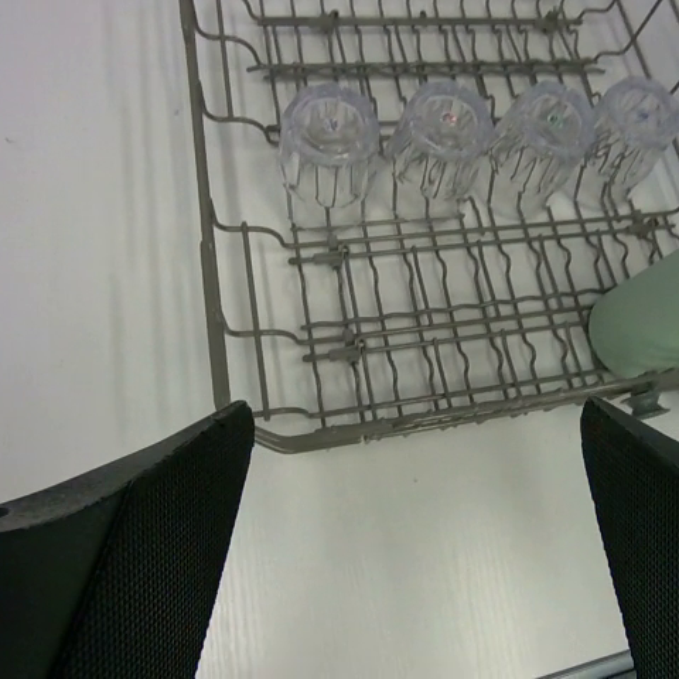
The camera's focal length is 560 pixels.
<question>Someone wants to drag the light green cup to the rack near (376, 324). Do they drag it right or left in the picture?</question>
<answer>Left.</answer>
<question>Does 32 cm of forward motion overshoot the rack near (376, 324), in terms of where the gripper's fingertips end up? Return a boolean.</question>
<answer>True</answer>
<question>do the fingertips undershoot the light green cup when the gripper goes 30 cm forward? Return a boolean.</question>
<answer>False</answer>
